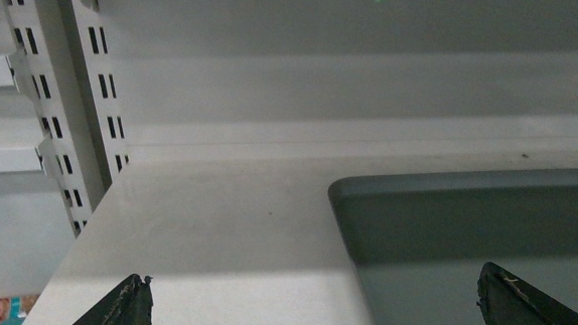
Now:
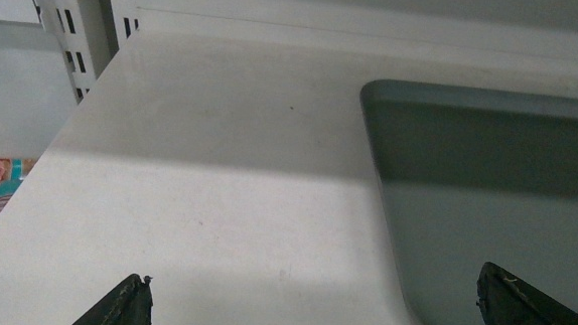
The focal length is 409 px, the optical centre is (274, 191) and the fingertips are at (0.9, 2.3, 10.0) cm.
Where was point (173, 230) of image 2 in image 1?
out of view
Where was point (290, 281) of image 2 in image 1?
out of view
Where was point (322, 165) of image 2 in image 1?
[303, 260]
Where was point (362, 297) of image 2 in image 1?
out of view
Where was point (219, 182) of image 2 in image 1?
[210, 289]
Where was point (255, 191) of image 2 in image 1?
[244, 292]
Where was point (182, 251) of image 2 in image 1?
out of view
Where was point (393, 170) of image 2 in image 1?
[366, 255]
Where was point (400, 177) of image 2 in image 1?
[373, 261]
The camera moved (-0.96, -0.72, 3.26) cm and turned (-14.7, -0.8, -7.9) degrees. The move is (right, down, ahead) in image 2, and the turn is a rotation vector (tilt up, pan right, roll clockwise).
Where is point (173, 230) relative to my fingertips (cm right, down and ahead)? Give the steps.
Match in image 1: out of view, so can't triangulate
Depth: about 24.6 cm
Right of the camera = (x - centre x) * depth / focal length = (173 - 274) * 24.6 / 409 = -6.1 cm
Down from the camera = (y - centre y) * depth / focal length = (230 - 191) * 24.6 / 409 = 2.3 cm
Offset = (right, down, depth) - fingertips = (-6.1, 2.3, 24.6) - (0.9, 2.3, 10.0) = (-7.0, 0.0, 14.6) cm
Between the fingers? no
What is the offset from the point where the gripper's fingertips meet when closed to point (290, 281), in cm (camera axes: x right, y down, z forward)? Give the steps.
Match in image 1: out of view, so can't triangulate
Depth: about 22.7 cm
Right of the camera = (x - centre x) * depth / focal length = (290 - 274) * 22.7 / 409 = 0.9 cm
Down from the camera = (y - centre y) * depth / focal length = (281 - 191) * 22.7 / 409 = 5.0 cm
Offset = (right, down, depth) - fingertips = (0.9, 5.0, 22.7) - (0.9, 2.3, 10.0) = (0.0, 2.7, 12.7) cm
Between the fingers? no
